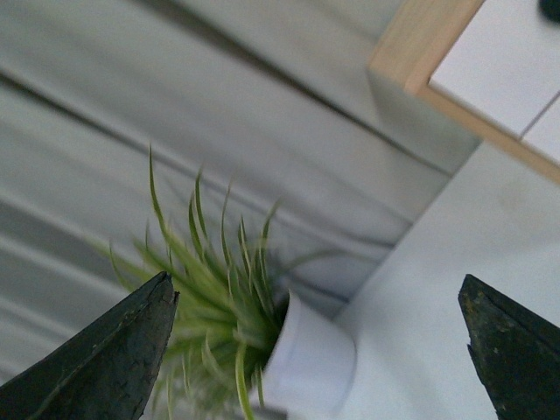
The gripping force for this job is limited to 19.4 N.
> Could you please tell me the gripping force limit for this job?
19.4 N
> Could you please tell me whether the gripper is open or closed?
It is open.
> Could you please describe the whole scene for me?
A plant with long, thin green leaves sits in a white pot on a pale surface, in front of grey, curtain-like folds of fabric. Part of a white-topped object with a light wooden edge is visible at the upper right. Two dark, textured gripper fingers show at the lower left and lower right, and the view is tilted.
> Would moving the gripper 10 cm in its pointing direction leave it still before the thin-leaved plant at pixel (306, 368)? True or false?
True
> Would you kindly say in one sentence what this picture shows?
It shows a tilted view of a green, thin-leaved plant in a white pot on a pale surface, with grey draped fabric behind it and dark gripper fingers in the foreground.
